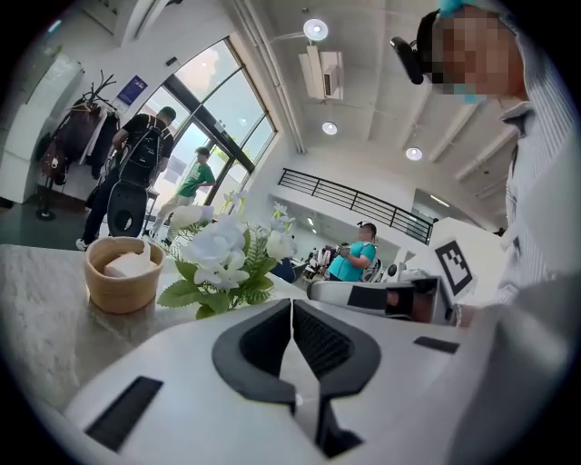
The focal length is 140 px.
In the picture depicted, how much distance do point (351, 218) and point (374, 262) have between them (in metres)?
3.36

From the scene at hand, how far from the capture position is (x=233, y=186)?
14.391ft

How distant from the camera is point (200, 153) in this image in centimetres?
188.7

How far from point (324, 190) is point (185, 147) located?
4.76 meters

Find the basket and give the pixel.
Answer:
[122, 272]

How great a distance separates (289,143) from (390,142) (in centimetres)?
444.6

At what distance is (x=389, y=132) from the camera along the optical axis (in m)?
4.11

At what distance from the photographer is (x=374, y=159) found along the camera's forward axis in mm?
4952

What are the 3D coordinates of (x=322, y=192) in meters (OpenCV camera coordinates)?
(1.287, -1.595, 5.329)

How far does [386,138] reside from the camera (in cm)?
446.7

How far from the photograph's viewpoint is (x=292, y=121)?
4.29 metres

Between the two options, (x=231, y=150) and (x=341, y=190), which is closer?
(x=231, y=150)

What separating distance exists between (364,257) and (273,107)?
5.19 meters

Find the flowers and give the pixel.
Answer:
(222, 260)

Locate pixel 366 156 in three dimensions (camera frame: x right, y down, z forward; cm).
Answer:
(325.5, -323.8, 505.6)

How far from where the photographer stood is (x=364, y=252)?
169.1cm

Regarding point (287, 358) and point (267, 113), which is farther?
point (267, 113)

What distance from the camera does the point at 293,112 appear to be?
395.9 centimetres

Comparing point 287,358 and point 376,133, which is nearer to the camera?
point 287,358
